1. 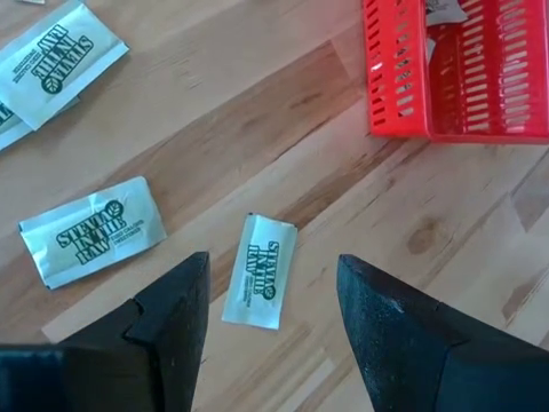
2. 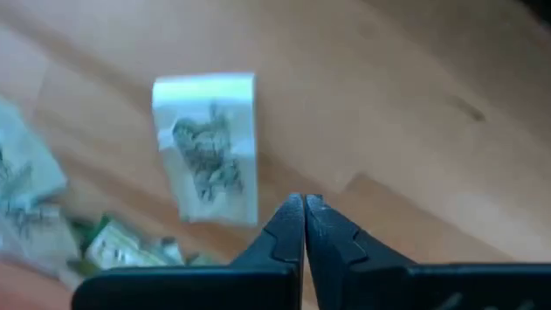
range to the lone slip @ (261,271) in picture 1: 21.8 centimetres
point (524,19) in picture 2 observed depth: 8.3 centimetres
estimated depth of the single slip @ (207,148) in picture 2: 10.3 centimetres
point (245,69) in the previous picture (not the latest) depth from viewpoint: 21.6 centimetres
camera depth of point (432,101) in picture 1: 28.2 centimetres
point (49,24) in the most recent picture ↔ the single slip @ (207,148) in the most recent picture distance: 6.8 centimetres
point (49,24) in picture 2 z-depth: 9.6 centimetres
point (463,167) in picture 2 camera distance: 10.3 centimetres
